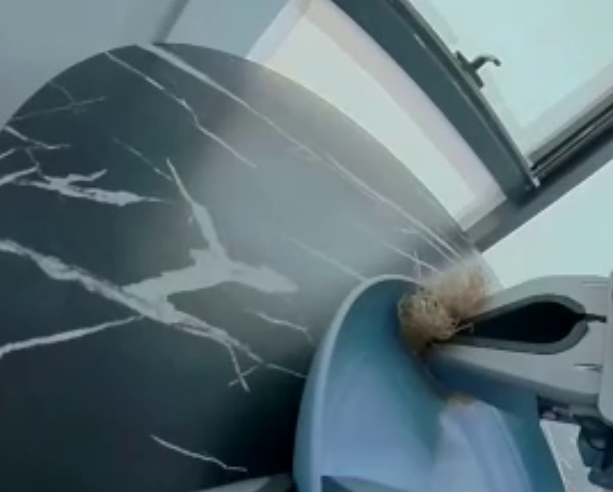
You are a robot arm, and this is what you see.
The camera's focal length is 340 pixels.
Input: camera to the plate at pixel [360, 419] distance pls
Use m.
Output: About 0.134 m.
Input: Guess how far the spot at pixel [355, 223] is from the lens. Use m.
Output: About 0.293 m.
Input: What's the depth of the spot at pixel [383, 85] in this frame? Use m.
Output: About 0.803 m.
